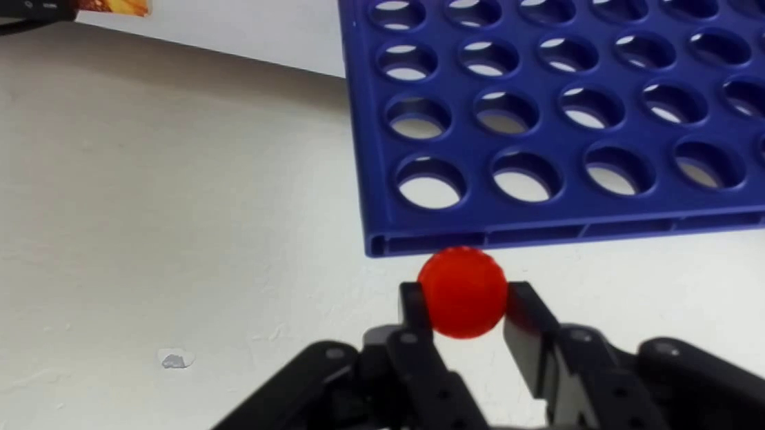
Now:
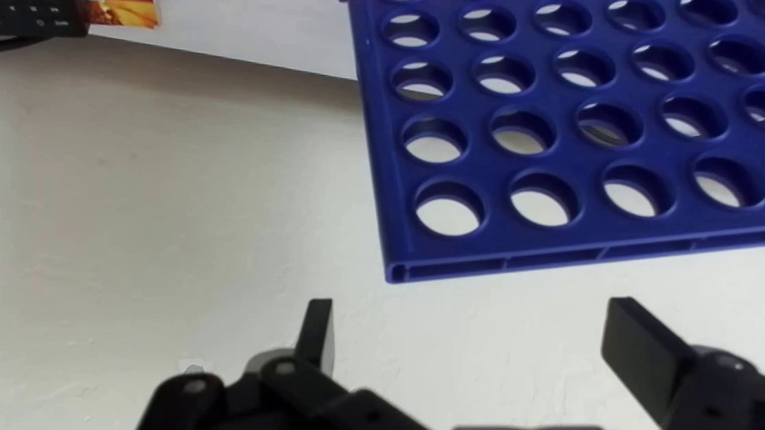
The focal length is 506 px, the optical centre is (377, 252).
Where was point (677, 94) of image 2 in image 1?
[659, 82]
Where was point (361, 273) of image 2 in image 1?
[346, 269]
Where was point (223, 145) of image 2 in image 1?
[211, 138]
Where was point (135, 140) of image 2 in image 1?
[122, 130]
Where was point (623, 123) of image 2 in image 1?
[606, 109]
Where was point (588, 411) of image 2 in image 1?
hidden
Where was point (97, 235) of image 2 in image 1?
[79, 223]
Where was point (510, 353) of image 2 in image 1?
[495, 353]
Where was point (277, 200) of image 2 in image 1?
[264, 194]
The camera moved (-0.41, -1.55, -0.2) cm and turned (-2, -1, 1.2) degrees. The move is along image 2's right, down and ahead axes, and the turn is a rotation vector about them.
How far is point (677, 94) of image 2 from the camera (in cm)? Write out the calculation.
Same point in image 1: (659, 82)
Lens distortion: small
With the camera's turn undone = (659, 82) rotated by (2, 1, -1.2) degrees = (670, 54)
Parallax in y = 54 - 94 = -40 px
Pixels from centre = 54 - 252 = -198 px
Depth = (focal length * move down - pixels from centre * move ahead) / parallax = (506 * (-1.55) - (-198) * (-0.2)) / (-40) = (-784.3 - 39.6) / (-40) = -823.9 / (-40) = 20.6 cm
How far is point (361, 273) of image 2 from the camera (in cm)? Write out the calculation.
Same point in image 1: (346, 269)
Lens distortion: small
With the camera's turn undone = (346, 269) rotated by (2, 1, -1.2) degrees = (355, 252)
Parallax in y = 252 - 273 = -21 px
Pixels from centre = 252 - 252 = 0 px
Depth = (focal length * move down - pixels from centre * move ahead) / parallax = (506 * (-1.55) - 0 * (-0.2)) / (-21) = (-784.3 - 0) / (-21) = -784.3 / (-21) = 37.3 cm
